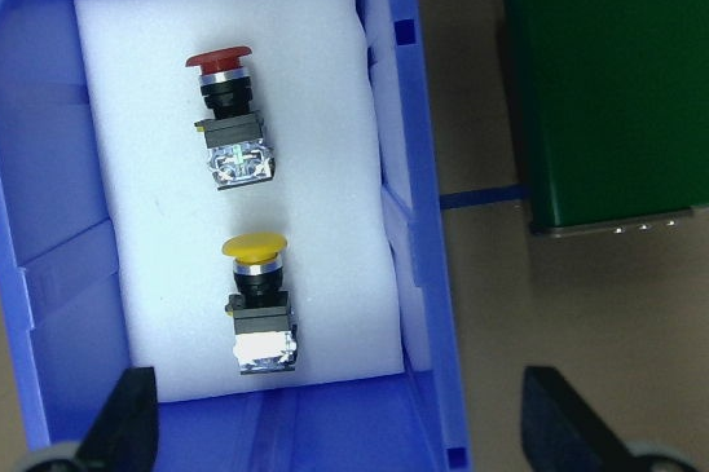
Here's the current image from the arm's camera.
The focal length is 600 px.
If you crop this photo from the top edge downward, is the yellow-capped button located at (252,248) the last of the two to be cut away, compared with the red-capped button located at (215,61)? yes
Rotating the picture 90 degrees counterclockwise, which would sit farther right, the red-capped button located at (215,61) or the yellow-capped button located at (252,248)? the yellow-capped button
